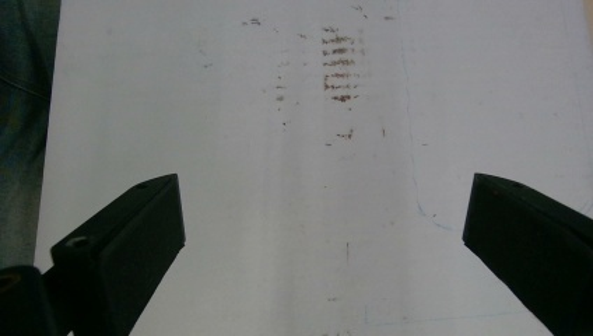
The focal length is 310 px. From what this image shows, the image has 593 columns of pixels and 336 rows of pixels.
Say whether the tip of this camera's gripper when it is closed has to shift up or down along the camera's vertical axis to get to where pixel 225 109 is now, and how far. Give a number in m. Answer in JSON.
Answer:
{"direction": "up", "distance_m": 0.055}

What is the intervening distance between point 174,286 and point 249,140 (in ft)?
0.42

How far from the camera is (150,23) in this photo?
26.1 cm

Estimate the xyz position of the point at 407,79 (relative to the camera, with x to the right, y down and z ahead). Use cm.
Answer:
(10.3, -8.2, 28.0)

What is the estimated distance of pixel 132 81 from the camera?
252 millimetres

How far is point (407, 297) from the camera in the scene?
0.25 metres

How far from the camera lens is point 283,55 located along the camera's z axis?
27.0 centimetres

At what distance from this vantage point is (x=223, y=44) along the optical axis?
266 millimetres

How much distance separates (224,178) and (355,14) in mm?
194

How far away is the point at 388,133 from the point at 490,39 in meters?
0.15

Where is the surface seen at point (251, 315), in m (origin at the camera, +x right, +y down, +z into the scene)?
(-0.035, 0.115, 0.235)

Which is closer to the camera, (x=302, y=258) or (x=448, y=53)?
(x=302, y=258)

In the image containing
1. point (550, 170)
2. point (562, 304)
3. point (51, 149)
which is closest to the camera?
point (562, 304)

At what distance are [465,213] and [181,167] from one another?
24.6 centimetres

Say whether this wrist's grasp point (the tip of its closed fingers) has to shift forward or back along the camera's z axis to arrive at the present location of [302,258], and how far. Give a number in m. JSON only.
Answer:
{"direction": "forward", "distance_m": 0.134}

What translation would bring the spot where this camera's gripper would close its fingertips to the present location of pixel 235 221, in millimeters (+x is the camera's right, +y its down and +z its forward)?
(-57, 37, 132)

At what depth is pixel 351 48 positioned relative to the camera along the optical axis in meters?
0.28

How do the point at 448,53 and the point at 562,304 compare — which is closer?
the point at 562,304

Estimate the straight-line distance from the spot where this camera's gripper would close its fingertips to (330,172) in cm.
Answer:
14.8

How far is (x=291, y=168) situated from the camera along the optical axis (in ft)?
0.84

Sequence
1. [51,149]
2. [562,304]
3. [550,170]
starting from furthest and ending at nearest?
1. [550,170]
2. [51,149]
3. [562,304]

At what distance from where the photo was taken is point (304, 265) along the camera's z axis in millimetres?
245

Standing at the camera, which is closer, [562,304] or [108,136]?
[562,304]

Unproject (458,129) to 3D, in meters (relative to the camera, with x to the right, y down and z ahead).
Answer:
(0.149, -0.035, 0.278)

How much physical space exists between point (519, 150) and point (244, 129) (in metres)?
0.25

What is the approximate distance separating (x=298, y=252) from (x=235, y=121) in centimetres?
12.1

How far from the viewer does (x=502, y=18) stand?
30.2 centimetres
